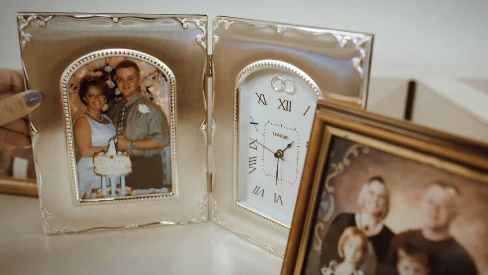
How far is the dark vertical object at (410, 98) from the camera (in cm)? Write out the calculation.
Endpoints: (412, 79), (407, 120)
Physical size ~ 3.6 cm
Size in the image = sqrt((412 - 407)**2 + (120 - 79)**2) = 41 px
Focal length ~ 610 px
Distance from the camera = focal length * physical size / size in the image = 610 * 3.6 / 41 = 53.6 cm
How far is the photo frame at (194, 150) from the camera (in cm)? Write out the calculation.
Endpoints: (22, 67), (367, 99)
Physical size ~ 26.4 cm
Size in the image = sqrt((367 - 22)**2 + (99 - 67)**2) = 346 px
Distance from the camera = focal length * physical size / size in the image = 610 * 26.4 / 346 = 46.5 cm
